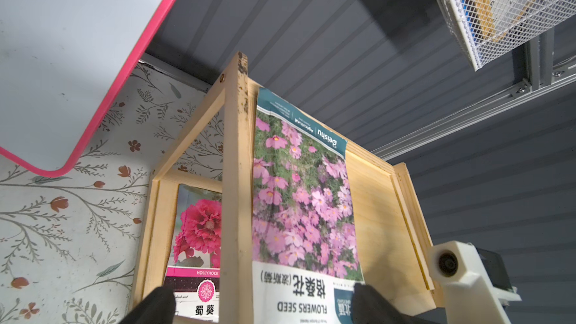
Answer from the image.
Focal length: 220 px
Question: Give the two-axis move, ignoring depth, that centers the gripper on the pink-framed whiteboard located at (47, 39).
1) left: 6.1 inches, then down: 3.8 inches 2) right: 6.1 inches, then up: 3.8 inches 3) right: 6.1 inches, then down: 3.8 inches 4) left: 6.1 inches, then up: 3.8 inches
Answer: 4) left: 6.1 inches, then up: 3.8 inches

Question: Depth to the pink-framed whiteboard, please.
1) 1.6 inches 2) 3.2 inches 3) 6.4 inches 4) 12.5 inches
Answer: 3) 6.4 inches

